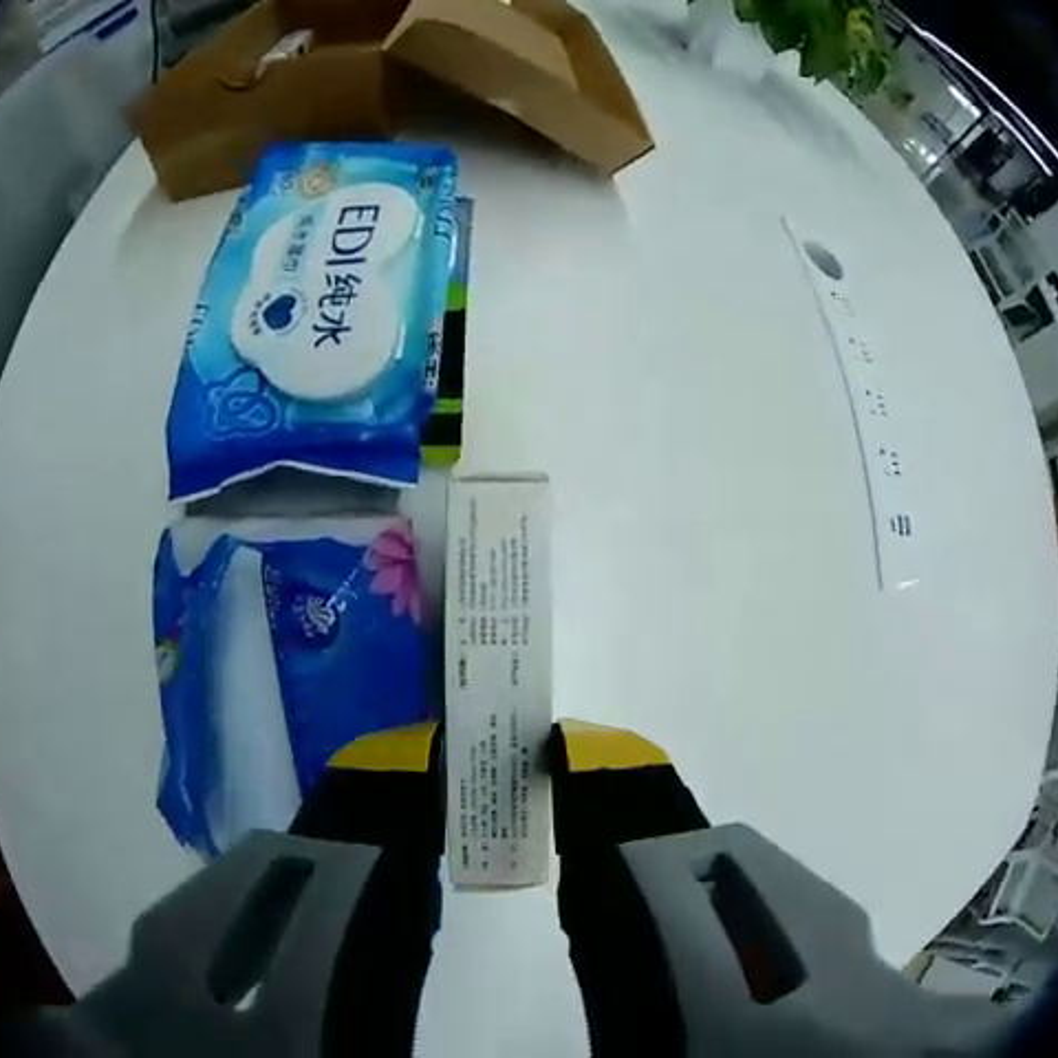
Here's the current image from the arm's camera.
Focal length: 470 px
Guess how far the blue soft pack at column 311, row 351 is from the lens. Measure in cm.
Estimated at 15 cm.
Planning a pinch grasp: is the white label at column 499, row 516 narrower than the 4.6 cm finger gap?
Yes.
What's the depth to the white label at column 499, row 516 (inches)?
Roughly 5 in from the viewpoint.
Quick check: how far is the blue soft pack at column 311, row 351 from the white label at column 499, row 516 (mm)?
~97 mm
